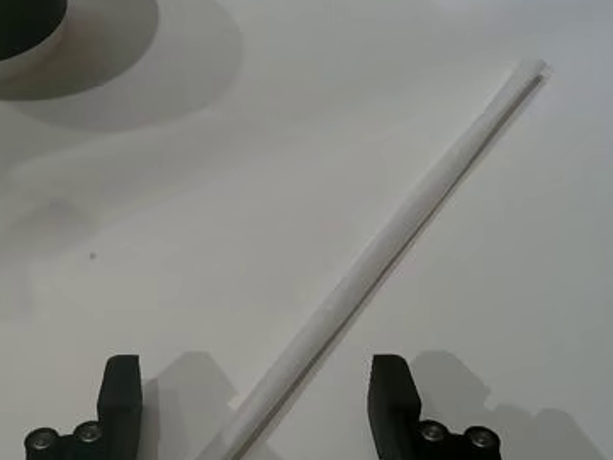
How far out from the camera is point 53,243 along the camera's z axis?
203 mm

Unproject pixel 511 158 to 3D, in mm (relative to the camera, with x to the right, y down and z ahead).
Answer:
(71, -25, 245)

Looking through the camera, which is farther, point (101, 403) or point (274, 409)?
point (274, 409)

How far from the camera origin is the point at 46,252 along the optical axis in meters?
0.200

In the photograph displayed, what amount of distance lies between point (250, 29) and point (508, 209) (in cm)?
12.4

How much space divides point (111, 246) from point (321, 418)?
83 millimetres

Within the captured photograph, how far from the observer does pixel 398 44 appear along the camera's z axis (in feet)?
0.905

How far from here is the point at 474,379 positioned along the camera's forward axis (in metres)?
0.193

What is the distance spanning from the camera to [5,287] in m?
0.191

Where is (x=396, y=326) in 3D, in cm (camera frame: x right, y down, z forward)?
(2.6, 2.8, 20.0)

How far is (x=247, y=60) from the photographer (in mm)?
263

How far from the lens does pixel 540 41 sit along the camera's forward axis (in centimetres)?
28.4

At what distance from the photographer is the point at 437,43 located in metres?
0.278

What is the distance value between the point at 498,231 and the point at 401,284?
0.132ft

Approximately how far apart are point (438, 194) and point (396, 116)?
0.037 m

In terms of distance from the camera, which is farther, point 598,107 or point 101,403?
point 598,107

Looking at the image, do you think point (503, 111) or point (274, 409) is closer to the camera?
point (274, 409)
